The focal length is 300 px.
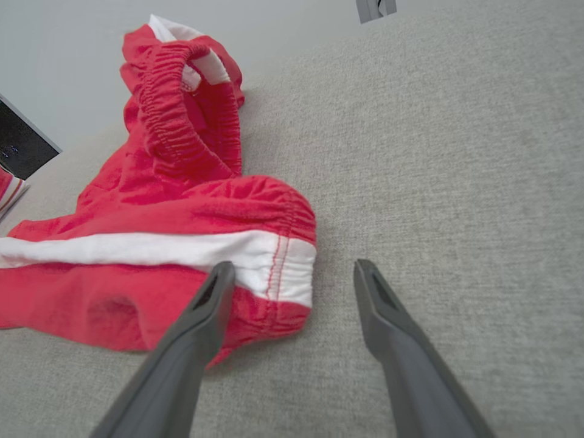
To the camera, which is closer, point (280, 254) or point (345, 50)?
point (280, 254)

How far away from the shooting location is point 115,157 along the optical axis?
0.742 feet

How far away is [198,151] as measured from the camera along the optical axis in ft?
0.50

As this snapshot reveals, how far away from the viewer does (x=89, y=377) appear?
141 mm

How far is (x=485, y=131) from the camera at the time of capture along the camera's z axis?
136mm

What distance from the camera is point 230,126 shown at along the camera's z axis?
18.8cm

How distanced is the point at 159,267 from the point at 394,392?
0.357 feet

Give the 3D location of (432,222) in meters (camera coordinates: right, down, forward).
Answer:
(0.054, 0.001, 0.116)

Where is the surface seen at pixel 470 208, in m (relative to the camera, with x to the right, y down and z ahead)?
(0.068, -0.004, 0.114)

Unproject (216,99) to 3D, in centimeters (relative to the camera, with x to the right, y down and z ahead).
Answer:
(-4.5, -7.0, 18.3)

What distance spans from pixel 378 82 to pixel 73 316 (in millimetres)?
225

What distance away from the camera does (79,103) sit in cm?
82.2

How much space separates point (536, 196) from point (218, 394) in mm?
138

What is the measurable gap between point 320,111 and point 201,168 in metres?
0.09

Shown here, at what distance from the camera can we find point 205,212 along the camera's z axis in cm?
12.3

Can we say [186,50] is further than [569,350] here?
Yes

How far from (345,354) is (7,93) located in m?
1.18

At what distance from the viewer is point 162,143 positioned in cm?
14.7

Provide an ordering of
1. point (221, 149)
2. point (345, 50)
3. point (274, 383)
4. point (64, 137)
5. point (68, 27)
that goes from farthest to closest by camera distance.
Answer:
point (64, 137)
point (68, 27)
point (345, 50)
point (221, 149)
point (274, 383)

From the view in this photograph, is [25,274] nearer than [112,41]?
Yes

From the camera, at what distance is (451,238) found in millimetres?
110

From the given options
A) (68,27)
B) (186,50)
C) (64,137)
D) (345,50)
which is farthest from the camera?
(64,137)

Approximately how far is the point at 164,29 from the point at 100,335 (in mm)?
179
